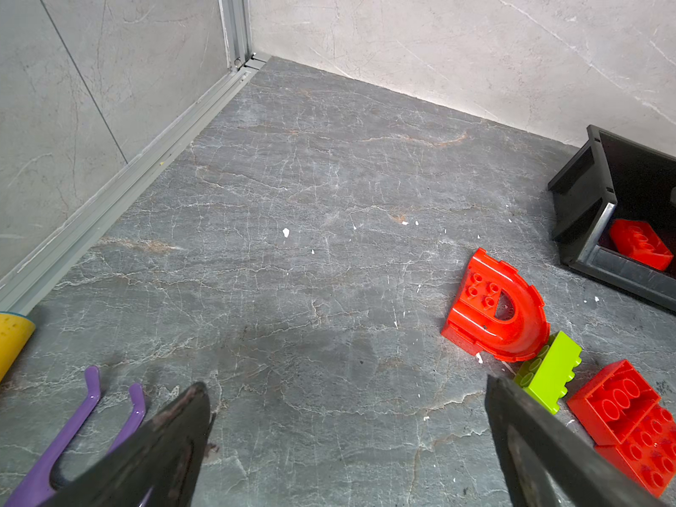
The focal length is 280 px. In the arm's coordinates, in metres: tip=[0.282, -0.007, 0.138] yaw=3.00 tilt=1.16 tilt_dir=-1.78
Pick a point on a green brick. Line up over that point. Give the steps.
Green brick: pixel (545, 374)
Spot straight below the gripper: (321, 448)
Offset right in the image ~ 0.163 m
Offset up in the image ~ 0.040 m
Image right, in the arm's axes = (cos(yaw), sin(yaw)) = (cos(3.00), sin(3.00)) = (-0.990, 0.141)
Image up, in the arm's axes = (-sin(yaw), cos(yaw)) = (-0.141, -0.990)
Move = offset right * image right + offset up * image up = 0.163 * (-0.990, 0.141) + 0.040 * (-0.141, -0.990) = (-0.167, -0.017) m
Goal = tip + move = (0.282, -0.007) + (-0.167, -0.017) = (0.115, -0.024) m
Distance to move = sqrt((-0.167)**2 + (-0.017)**2) = 0.168 m
Lined up already (within 0.02 m)? 0.168 >= 0.02, so no
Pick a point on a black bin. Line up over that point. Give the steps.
Black bin: pixel (590, 187)
Spot straight below the gripper: (321, 448)
Offset right in the image ~ 0.270 m
Offset up in the image ~ 0.210 m
Image right, in the arm's axes = (cos(yaw), sin(yaw)) = (cos(3.00), sin(3.00)) = (-0.990, 0.141)
Image up, in the arm's axes = (-sin(yaw), cos(yaw)) = (-0.141, -0.990)
Move = offset right * image right + offset up * image up = 0.270 * (-0.990, 0.141) + 0.210 * (-0.141, -0.990) = (-0.297, -0.170) m
Goal = tip + move = (0.282, -0.007) + (-0.297, -0.170) = (-0.015, -0.177) m
Distance to move = sqrt((-0.297)**2 + (-0.170)**2) = 0.342 m
Lined up already (within 0.02 m)? 0.342 >= 0.02, so no
